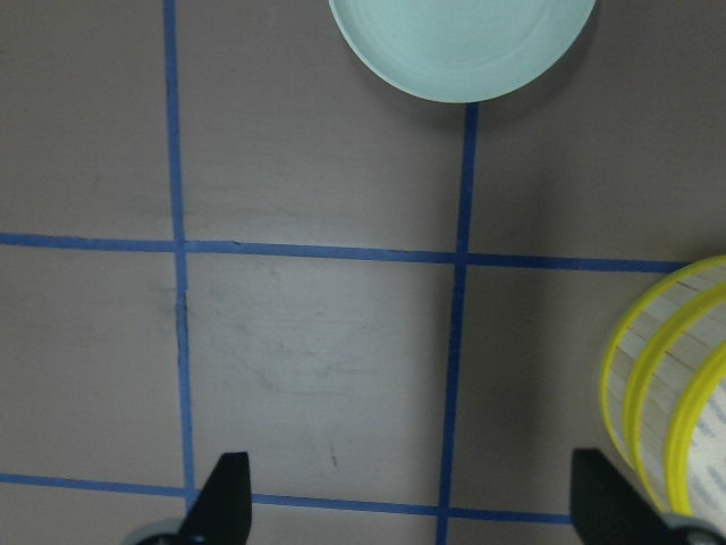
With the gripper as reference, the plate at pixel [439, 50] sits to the right.
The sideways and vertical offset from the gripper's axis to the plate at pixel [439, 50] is 4.4 cm to the right and 20.3 cm up.
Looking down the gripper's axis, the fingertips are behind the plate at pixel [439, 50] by 26.7 cm.
